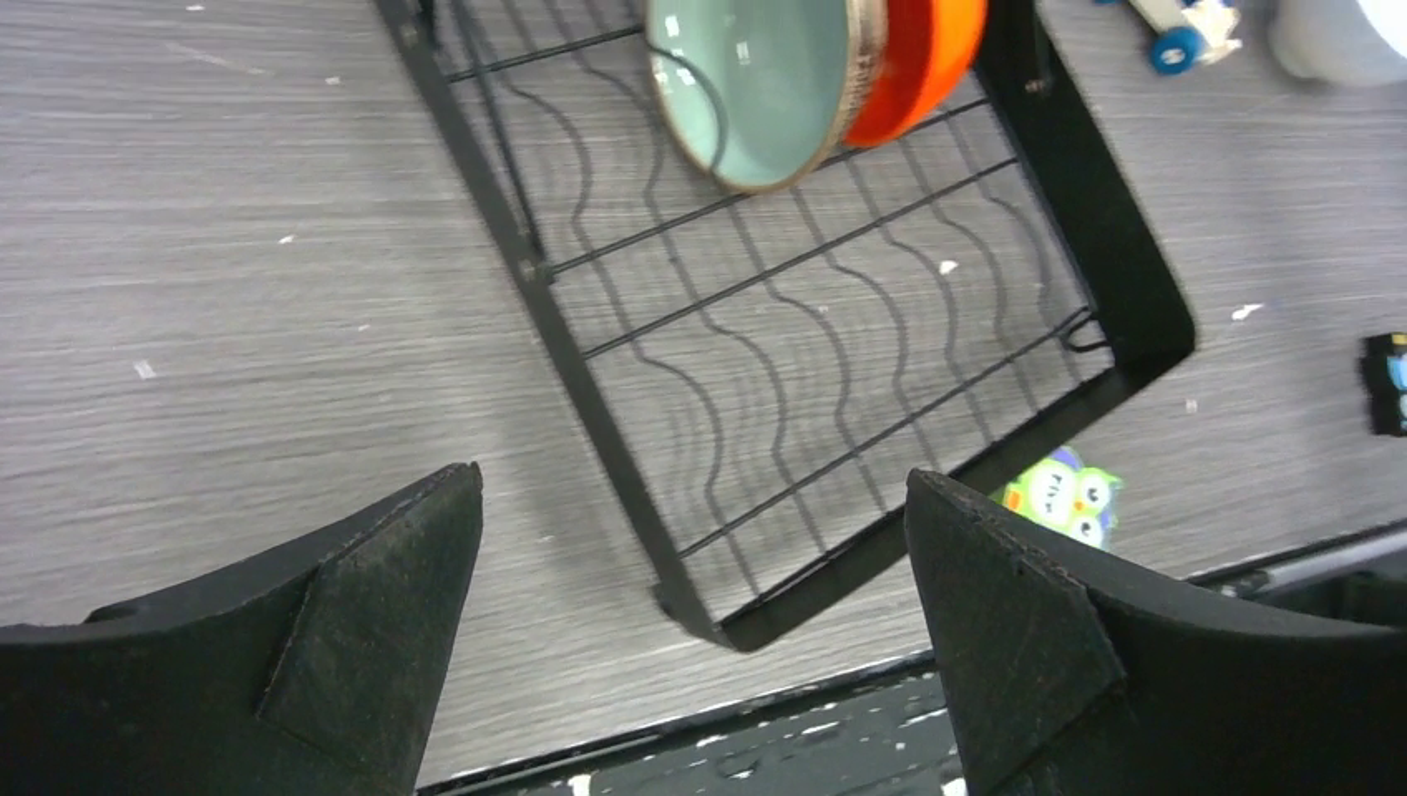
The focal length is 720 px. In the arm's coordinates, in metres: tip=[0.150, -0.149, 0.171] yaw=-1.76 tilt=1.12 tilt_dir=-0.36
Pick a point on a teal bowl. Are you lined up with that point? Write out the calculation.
Teal bowl: pixel (764, 78)
Going straight down, the gripper lands at: (564, 523)
Gap right in the picture ≈ 0.072 m
Gap up in the picture ≈ 0.194 m
Picture right, in the arm's axes = (cos(yaw), sin(yaw)) = (cos(-1.76), sin(-1.76)) = (-0.188, -0.982)
Picture up, in the arm's axes = (-sin(yaw), cos(yaw)) = (0.982, -0.188)
Move = gap right × picture right + gap up × picture up = 0.072 × (-0.188, -0.982) + 0.194 × (0.982, -0.188) = (0.177, -0.107) m
Goal = tip + move = (0.150, -0.149) + (0.177, -0.107) = (0.327, -0.256) m
Distance to move = √(0.177² + (-0.107)²) = 0.207 m
Lined up (within 0.02 m)? 0.207 ≥ 0.02, so no
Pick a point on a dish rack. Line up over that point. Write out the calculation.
Dish rack: pixel (847, 330)
Going straight down, the gripper lands at: (564, 523)
Gap right in the picture ≈ 0.134 m
Gap up in the picture ≈ 0.096 m
Picture right, in the arm's axes = (cos(yaw), sin(yaw)) = (cos(-1.76), sin(-1.76)) = (-0.188, -0.982)
Picture up, in the arm's axes = (-sin(yaw), cos(yaw)) = (0.982, -0.188)
Move = gap right × picture right + gap up × picture up = 0.134 × (-0.188, -0.982) + 0.096 × (0.982, -0.188) = (0.069, -0.150) m
Goal = tip + move = (0.150, -0.149) + (0.069, -0.150) = (0.219, -0.299) m
Distance to move = √(0.069² + (-0.150)²) = 0.165 m
Lined up already (within 0.02 m)? 0.165 ≥ 0.02, so no
